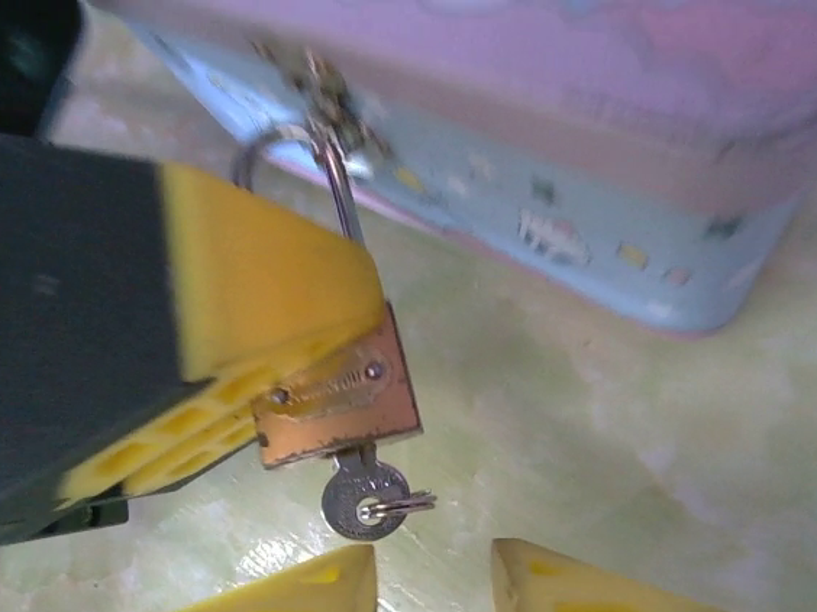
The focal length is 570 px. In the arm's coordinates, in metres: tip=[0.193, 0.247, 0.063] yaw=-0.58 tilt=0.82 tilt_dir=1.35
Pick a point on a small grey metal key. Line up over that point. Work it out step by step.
Small grey metal key: pixel (361, 501)
Spot straight below the gripper: (508, 556)
Offset right in the picture ≈ -0.015 m
Offset up in the picture ≈ 0.012 m
Picture right, in the arm's axes = (cos(yaw), sin(yaw)) = (cos(-0.58), sin(-0.58)) = (0.836, -0.548)
Picture up, in the arm's axes = (-sin(yaw), cos(yaw)) = (0.548, 0.836)
Move = offset right × picture right + offset up × picture up = -0.015 × (0.836, -0.548) + 0.012 × (0.548, 0.836) = (-0.006, 0.018) m
Goal = tip + move = (0.193, 0.247) + (-0.006, 0.018) = (0.187, 0.265) m
Length of the move = √((-0.006)² + 0.018²) = 0.019 m
Lined up before moving (within 0.02 m)? 0.019 < 0.02, so yes
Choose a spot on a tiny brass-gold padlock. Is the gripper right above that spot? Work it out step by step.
Tiny brass-gold padlock: pixel (339, 410)
Spot straight below the gripper: (508, 556)
Offset right in the picture ≈ -0.015 m
Offset up in the picture ≈ 0.027 m
Picture right, in the arm's axes = (cos(yaw), sin(yaw)) = (cos(-0.58), sin(-0.58)) = (0.836, -0.548)
Picture up, in the arm's axes = (-sin(yaw), cos(yaw)) = (0.548, 0.836)
Move = offset right × picture right + offset up × picture up = -0.015 × (0.836, -0.548) + 0.027 × (0.548, 0.836) = (0.002, 0.031) m
Goal = tip + move = (0.193, 0.247) + (0.002, 0.031) = (0.195, 0.278) m
Length of the move = √(0.002² + 0.031²) = 0.031 m
Lined up (within 0.02 m)? 0.031 ≥ 0.02, so no
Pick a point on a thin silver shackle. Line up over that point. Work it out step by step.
Thin silver shackle: pixel (344, 188)
Spot straight below the gripper: (508, 556)
Offset right in the picture ≈ -0.015 m
Offset up in the picture ≈ 0.074 m
Picture right, in the arm's axes = (cos(yaw), sin(yaw)) = (cos(-0.58), sin(-0.58)) = (0.836, -0.548)
Picture up, in the arm's axes = (-sin(yaw), cos(yaw)) = (0.548, 0.836)
Move = offset right × picture right + offset up × picture up = -0.015 × (0.836, -0.548) + 0.074 × (0.548, 0.836) = (0.028, 0.070) m
Goal = tip + move = (0.193, 0.247) + (0.028, 0.070) = (0.221, 0.317) m
Length of the move = √(0.028² + 0.070²) = 0.075 m
Lined up before moving (within 0.02 m)? 0.075 ≥ 0.02, so no
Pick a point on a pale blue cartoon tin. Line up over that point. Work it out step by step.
Pale blue cartoon tin: pixel (636, 130)
Spot straight below the gripper: (508, 556)
Offset right in the picture ≈ 0.041 m
Offset up in the picture ≈ 0.053 m
Picture right, in the arm's axes = (cos(yaw), sin(yaw)) = (cos(-0.58), sin(-0.58)) = (0.836, -0.548)
Picture up, in the arm's axes = (-sin(yaw), cos(yaw)) = (0.548, 0.836)
Move = offset right × picture right + offset up × picture up = 0.041 × (0.836, -0.548) + 0.053 × (0.548, 0.836) = (0.063, 0.022) m
Goal = tip + move = (0.193, 0.247) + (0.063, 0.022) = (0.256, 0.269) m
Length of the move = √(0.063² + 0.022²) = 0.067 m
Lined up before moving (within 0.02 m)? 0.067 ≥ 0.02, so no
